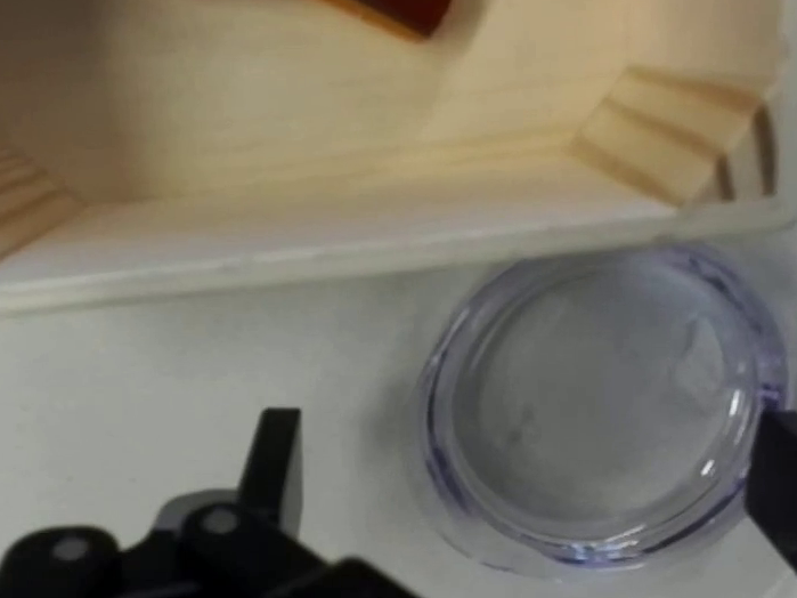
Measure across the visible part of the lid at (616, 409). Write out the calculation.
Physical size ~ 8.2 cm
Edge pixels: (419, 429), (787, 393)
Size in the image = sqrt((787 - 419)**2 + (429 - 393)**2) = 370 px
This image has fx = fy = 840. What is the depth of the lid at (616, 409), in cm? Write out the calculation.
Distance = focal length * physical size / size in the image = 840 * 8.2 / 370 = 18.6 cm
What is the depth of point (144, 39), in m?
0.157
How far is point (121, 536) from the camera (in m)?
0.196
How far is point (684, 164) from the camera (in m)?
0.114
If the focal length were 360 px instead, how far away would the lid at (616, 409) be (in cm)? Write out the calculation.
Distance = focal length * physical size / size in the image = 360 * 8.2 / 370 = 8.0 cm
